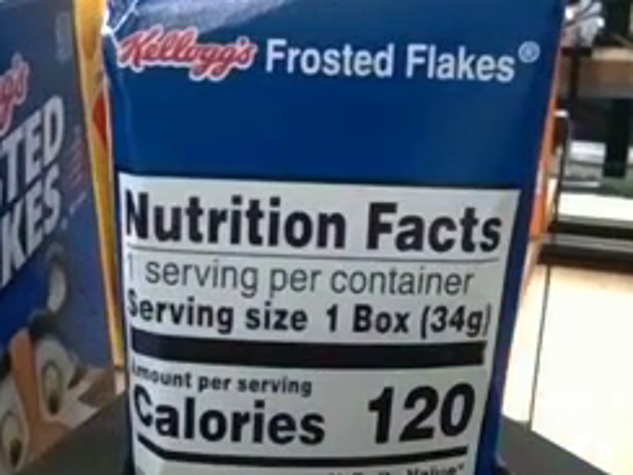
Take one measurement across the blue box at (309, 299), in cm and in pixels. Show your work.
Physical size ≈ 3.5 cm
Opposite edges: (125, 299), (517, 299)
Apparent size = 517 - 125 = 392 px
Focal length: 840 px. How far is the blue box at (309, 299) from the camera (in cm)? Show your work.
Depth = focal length · physical size / apparent size = 840 · 3.5 / 392 = 7.5 cm
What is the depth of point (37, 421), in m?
0.126
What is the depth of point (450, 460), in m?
0.079
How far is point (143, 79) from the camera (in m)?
0.068
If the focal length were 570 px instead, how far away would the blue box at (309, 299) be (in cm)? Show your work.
Depth = focal length · physical size / apparent size = 570 · 3.5 / 392 = 5.1 cm
